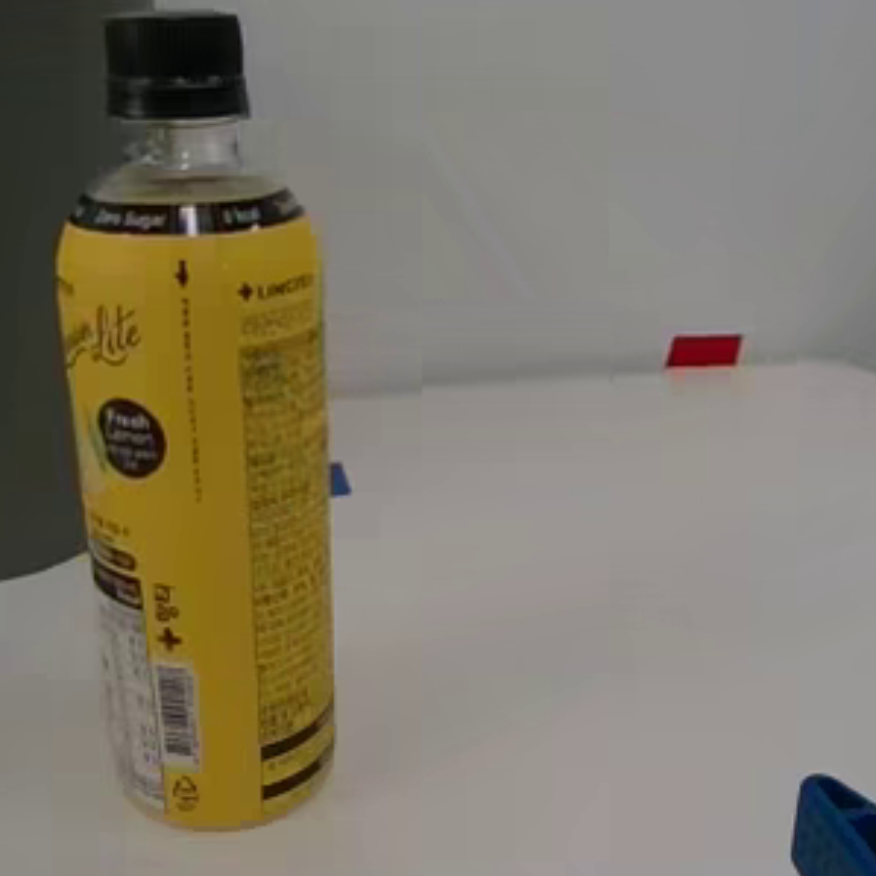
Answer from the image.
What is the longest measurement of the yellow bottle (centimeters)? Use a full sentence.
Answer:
Measured end to end, the yellow bottle is approximately 20.5 cm.
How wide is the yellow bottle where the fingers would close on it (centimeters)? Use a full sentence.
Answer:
Edge to edge, the yellow bottle spans 6.0 cm.
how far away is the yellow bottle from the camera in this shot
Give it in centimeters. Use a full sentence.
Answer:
The picture puts the yellow bottle at a depth of 26.0 cm.
